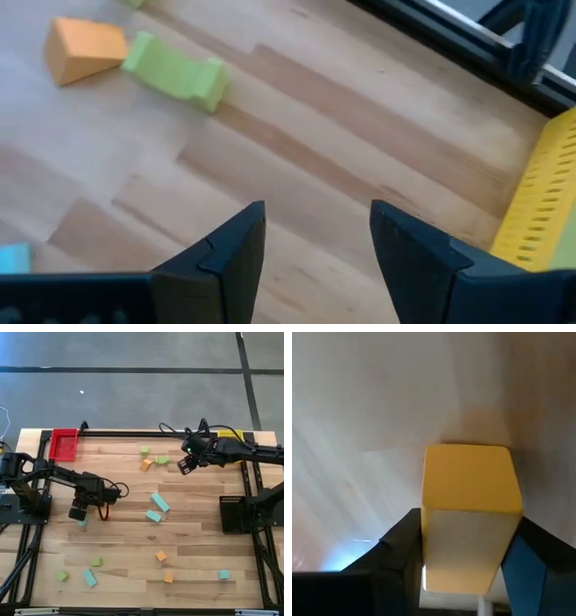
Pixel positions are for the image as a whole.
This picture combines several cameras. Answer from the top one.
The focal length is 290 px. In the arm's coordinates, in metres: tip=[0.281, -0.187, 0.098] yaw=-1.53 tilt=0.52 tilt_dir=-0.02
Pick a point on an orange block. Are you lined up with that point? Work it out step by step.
Orange block: at (86, 50)
Where the gripper would land: (303, 211)
Gap right in the image ≈ -0.151 m
Gap up in the image ≈ 0.108 m
Image right, in the arm's axes = (cos(yaw), sin(yaw)) = (cos(-1.53), sin(-1.53)) = (0.041, -0.999)
Image up, in the arm's axes = (-sin(yaw), cos(yaw)) = (0.999, 0.041)
Move = gap right × image right + gap up × image up = -0.151 × (0.041, -0.999) + 0.108 × (0.999, 0.041) = (0.102, 0.155) m
New position = tip + move = (0.281, -0.187) + (0.102, 0.155) = (0.383, -0.032) m
Distance to move = √(0.102² + 0.155²) = 0.186 m
Lined up (within 0.02 m)? 0.186 ≥ 0.02, so no
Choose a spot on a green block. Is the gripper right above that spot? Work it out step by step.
Green block: at (176, 73)
Where the gripper would land: (303, 211)
Gap right in the image ≈ -0.094 m
Gap up in the image ≈ 0.099 m
Image right, in the arm's axes = (cos(yaw), sin(yaw)) = (cos(-1.53), sin(-1.53)) = (0.041, -0.999)
Image up, in the arm's axes = (-sin(yaw), cos(yaw)) = (0.999, 0.041)
Move = gap right × image right + gap up × image up = -0.094 × (0.041, -0.999) + 0.099 × (0.999, 0.041) = (0.095, 0.098) m
New position = tip + move = (0.281, -0.187) + (0.095, 0.098) = (0.376, -0.089) m
Distance to move = √(0.095² + 0.098²) = 0.136 m
Lined up (within 0.02 m)? 0.136 ≥ 0.02, so no
